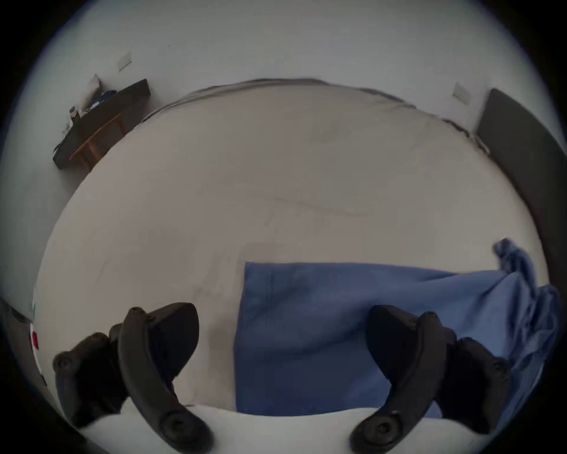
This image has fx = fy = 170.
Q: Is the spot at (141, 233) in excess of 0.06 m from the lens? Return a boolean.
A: True
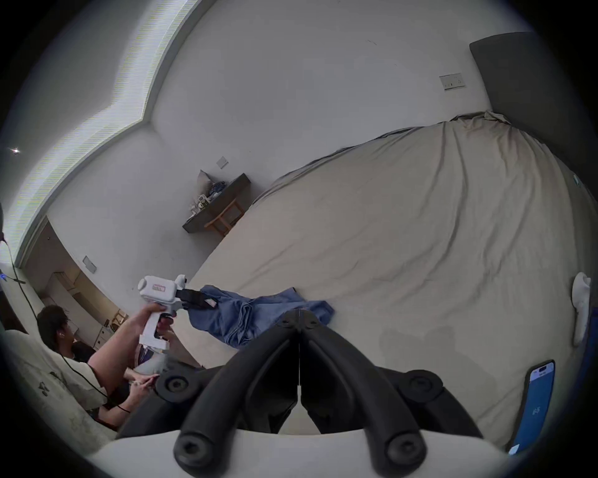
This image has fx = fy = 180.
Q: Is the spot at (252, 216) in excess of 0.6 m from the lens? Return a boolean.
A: True
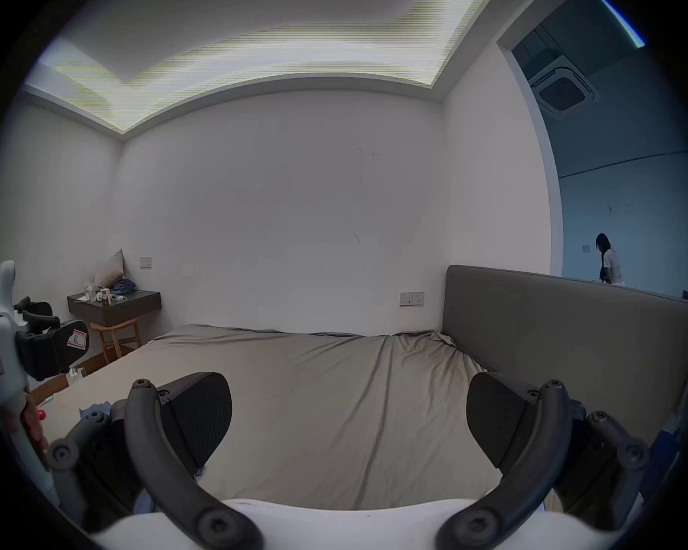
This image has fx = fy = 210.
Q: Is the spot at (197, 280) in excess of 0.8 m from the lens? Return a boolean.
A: True
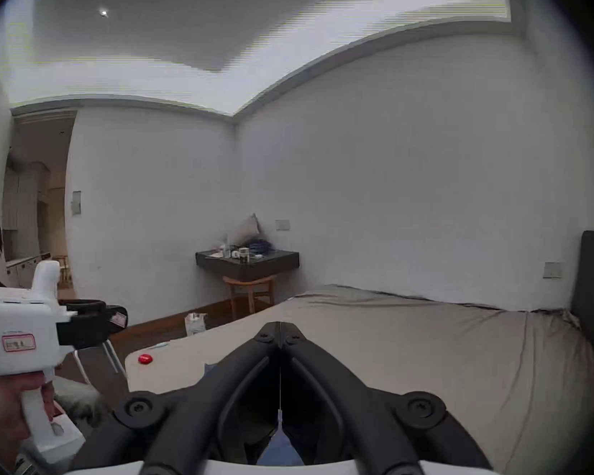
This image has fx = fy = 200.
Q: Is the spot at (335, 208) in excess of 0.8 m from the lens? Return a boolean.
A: True
